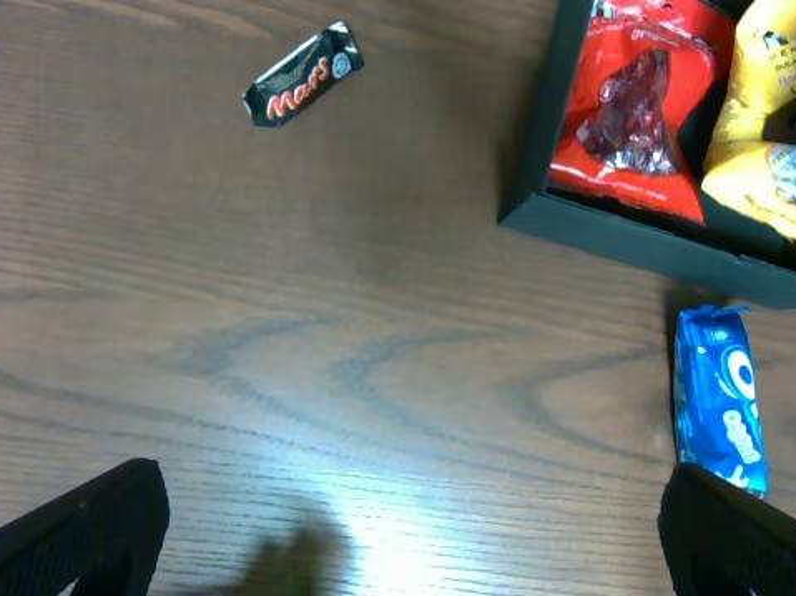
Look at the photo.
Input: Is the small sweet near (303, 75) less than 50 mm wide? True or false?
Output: true
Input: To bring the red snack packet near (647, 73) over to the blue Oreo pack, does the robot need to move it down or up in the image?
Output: down
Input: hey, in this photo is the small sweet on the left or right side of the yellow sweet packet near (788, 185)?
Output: left
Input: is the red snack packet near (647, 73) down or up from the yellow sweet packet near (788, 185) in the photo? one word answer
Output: up
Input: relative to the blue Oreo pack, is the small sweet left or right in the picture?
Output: left
